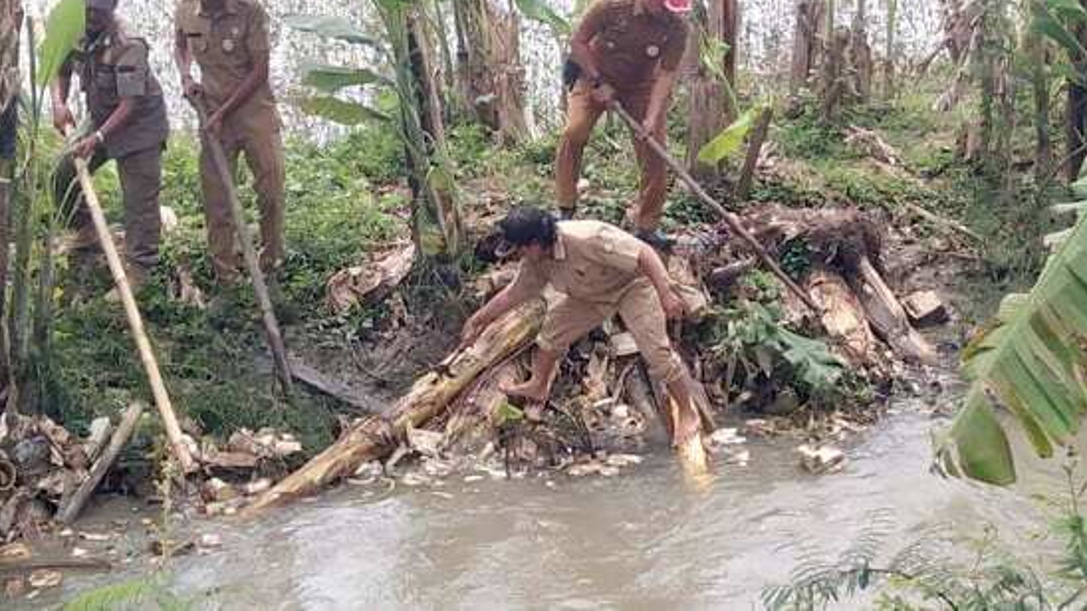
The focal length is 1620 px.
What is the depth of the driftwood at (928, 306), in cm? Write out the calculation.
Endpoints: (903, 308), (948, 308)
Real size ~ 25.1 cm
Size in pixels = 948 - 903 = 45 px
Depth = focal length * real size / size in pixels = 1620 * 25.1 / 45 = 903.6 cm
